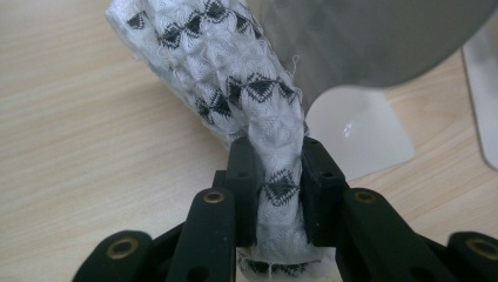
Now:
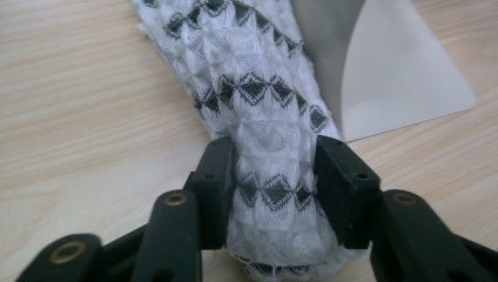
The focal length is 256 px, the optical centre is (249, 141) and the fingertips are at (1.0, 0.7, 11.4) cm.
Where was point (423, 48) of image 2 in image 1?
[375, 108]
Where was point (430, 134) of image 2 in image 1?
[377, 183]
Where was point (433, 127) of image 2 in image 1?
[380, 177]
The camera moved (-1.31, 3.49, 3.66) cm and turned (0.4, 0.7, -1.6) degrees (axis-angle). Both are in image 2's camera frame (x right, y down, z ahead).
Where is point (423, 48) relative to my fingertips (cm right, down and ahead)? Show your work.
Match in image 1: (375, 108)
Lens distortion: small
Without the rotation = (375, 108) rotated by (-0.4, -0.7, 1.6) degrees = (372, 113)
Shift in y = 113 - 48 = 65 px
Pixels from centre = 113 - 141 = -28 px
Depth = (focal length * move down - pixels from centre * move ahead) / shift = (256 * 3.49 - (-28) * 3.66) / 65 = (893.44 - (-102.48)) / 65 = 995.92 / 65 = 15.3 cm
Right of the camera = (x - centre x) * depth / focal length = (423 - 249) * 15.3 / 256 = 10.4 cm
Down from the camera = (y - centre y) * depth / focal length = (48 - 141) * 15.3 / 256 = -5.6 cm
From the fingertips = (right, down, depth) - fingertips = (10.4, -5.6, 15.3) - (1.0, 0.7, 11.4) = (9.4, -6.3, 3.9) cm
Is that point where the fingertips would close? no
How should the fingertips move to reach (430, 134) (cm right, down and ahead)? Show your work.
Match in image 1: (377, 183)
Lens distortion: small
Without the rotation = (377, 183) rotated by (-0.4, -0.7, 1.6) degrees = (372, 188)
Shift in x = 372 - 430 = -58 px
Pixels from centre = 372 - 249 = 123 px
Depth = (focal length * move right - pixels from centre * move ahead) / shift = (256 * (-1.31) - 123 * 3.66) / (-58) = (-335.36 - 450.18) / (-58) = -785.54 / (-58) = 13.5 cm
Right of the camera ~ 9.7 cm
Down from the camera ~ -0.4 cm
From the fingertips = (right, down, depth) - fingertips = (9.7, -0.4, 13.5) - (1.0, 0.7, 11.4) = (8.7, -1.1, 2.1) cm
Is that point where the fingertips would close? no
